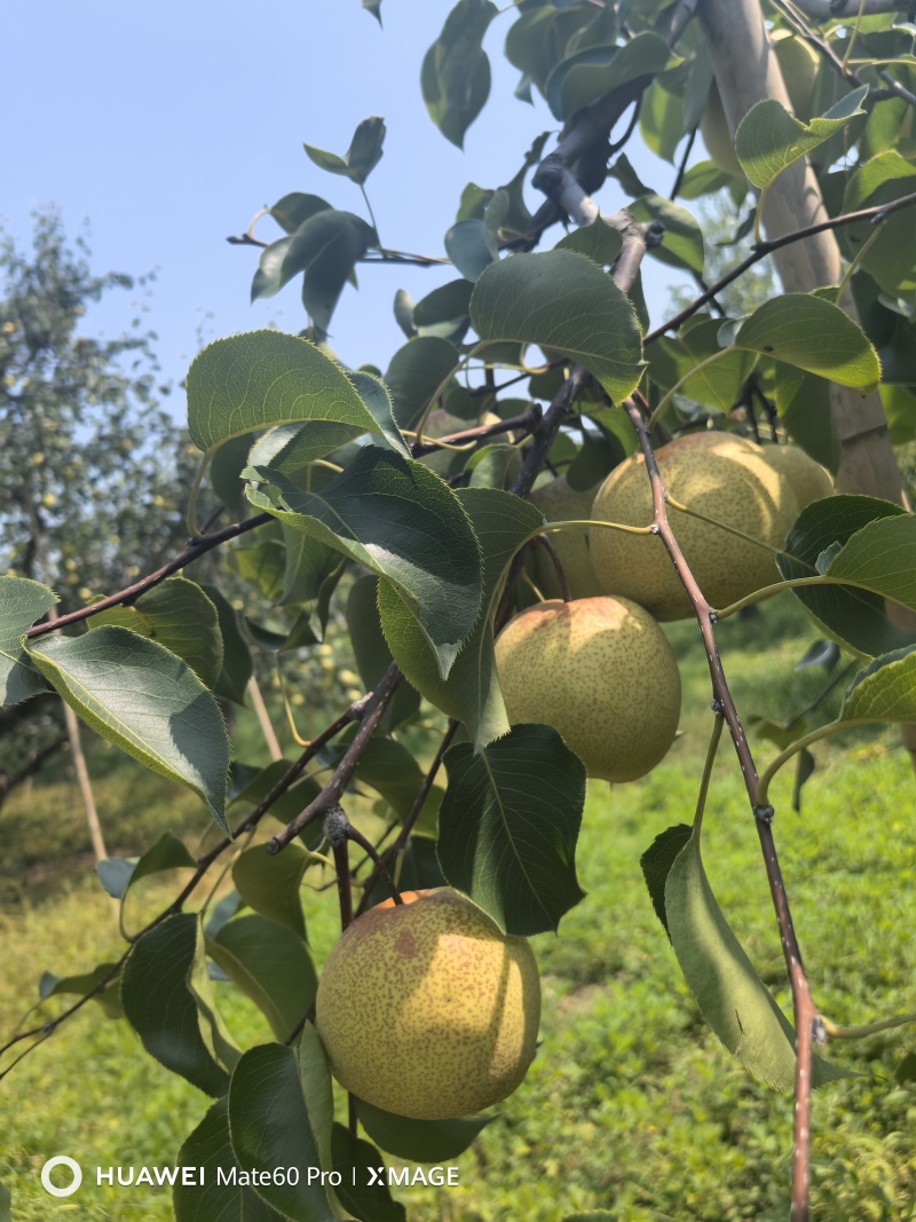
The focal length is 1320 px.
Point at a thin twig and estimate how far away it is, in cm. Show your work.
Pixel: (152, 577)
Endpoints: (31, 638), (268, 513)
Apparent size = √((268 − 31)² + (638 − 513)²) = 268 px
Physical size ≈ 10.2 cm
Distance from the camera = focal length × physical size ÷ apparent size = 1320 × 10.2 ÷ 268 = 50.2 cm
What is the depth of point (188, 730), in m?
0.407
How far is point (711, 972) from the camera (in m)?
0.379
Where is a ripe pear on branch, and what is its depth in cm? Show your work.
Pixel: (431, 1007)
Endpoints: (386, 899), (472, 1112)
Apparent size = √((472 − 386)² + (1112 − 899)²) = 230 px
Physical size ≈ 9.1 cm
Distance from the camera = focal length × physical size ÷ apparent size = 1320 × 9.1 ÷ 230 = 52.2 cm
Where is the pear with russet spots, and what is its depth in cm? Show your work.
Pixel: (593, 680)
Endpoints: (515, 617), (670, 744)
Apparent size = √((670 − 515)² + (744 − 617)²) = 200 px
Physical size ≈ 8.4 cm
Distance from the camera = focal length × physical size ÷ apparent size = 1320 × 8.4 ÷ 200 = 55.4 cm
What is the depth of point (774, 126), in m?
0.567
